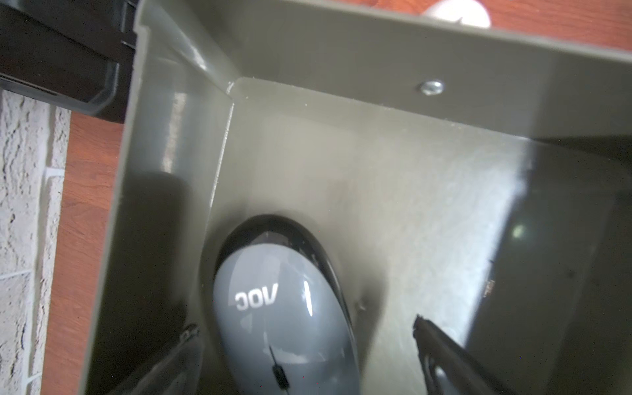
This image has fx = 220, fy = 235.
Q1. Where's the white logo relative to the claw, left or right? Answer in JSON.
A1. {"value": "left"}

Q2. Estimate depth: the white logo. (in m) Answer in JSON.
A2. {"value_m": 0.123}

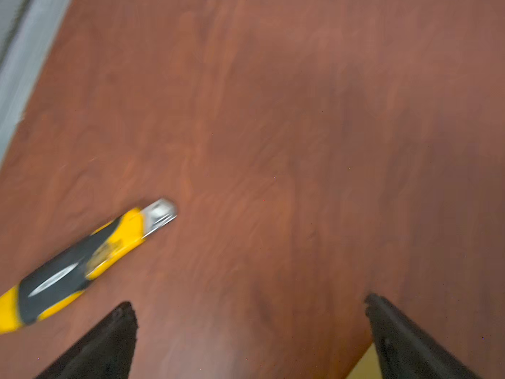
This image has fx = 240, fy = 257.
Q3. Where's the yellow-black utility knife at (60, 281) relative to the claw, left or right? Answer in JSON.
A3. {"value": "left"}

Q4. Estimate depth: the yellow-black utility knife. (in m) Answer in JSON.
A4. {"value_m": 0.194}

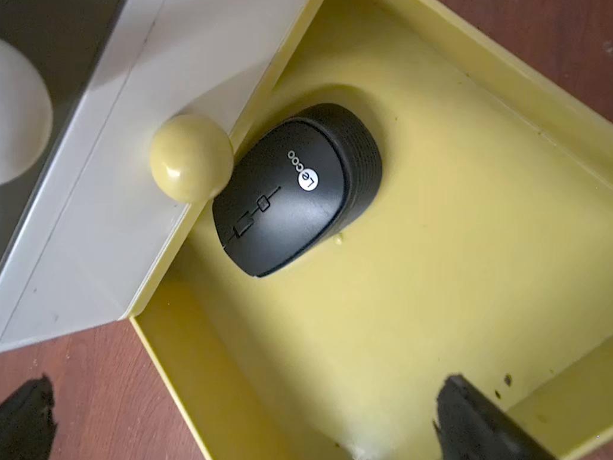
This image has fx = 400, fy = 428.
Q5. Where's the black mouse relative to the claw, left or right? Answer in JSON.
A5. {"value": "right"}

Q6. Estimate depth: the yellow drawer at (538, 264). (in m) Answer in JSON.
A6. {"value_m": 0.169}

